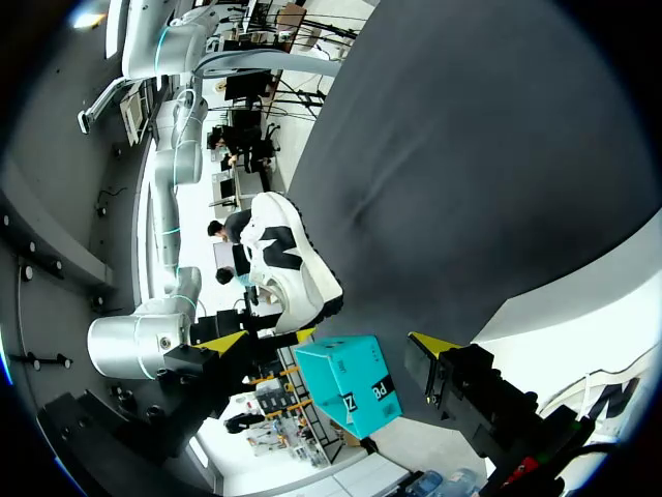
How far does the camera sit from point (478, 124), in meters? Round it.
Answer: I'd say 0.23 m.
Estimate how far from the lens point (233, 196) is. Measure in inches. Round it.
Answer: 130 in or so.
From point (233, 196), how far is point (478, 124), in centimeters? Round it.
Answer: Around 365 cm.
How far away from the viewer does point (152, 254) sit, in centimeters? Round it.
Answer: I'd say 274 cm.
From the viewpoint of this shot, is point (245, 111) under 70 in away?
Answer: no
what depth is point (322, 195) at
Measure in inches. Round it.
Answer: Close to 27 in.
